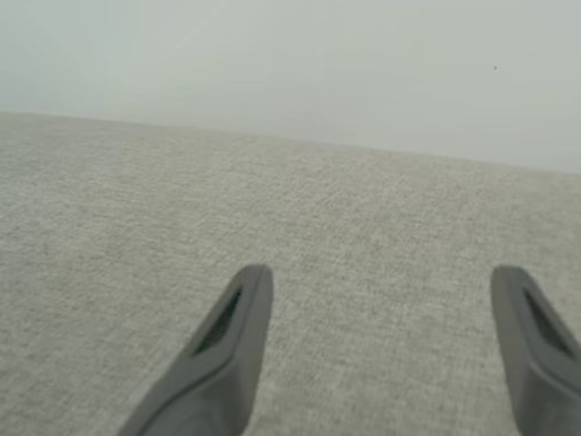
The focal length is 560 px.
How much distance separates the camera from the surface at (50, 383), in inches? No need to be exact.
5

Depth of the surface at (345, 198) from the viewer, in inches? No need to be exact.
9

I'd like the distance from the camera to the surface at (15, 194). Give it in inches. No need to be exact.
10

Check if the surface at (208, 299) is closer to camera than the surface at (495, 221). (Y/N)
Y.

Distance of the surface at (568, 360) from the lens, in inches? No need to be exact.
3

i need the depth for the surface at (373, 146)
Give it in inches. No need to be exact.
18

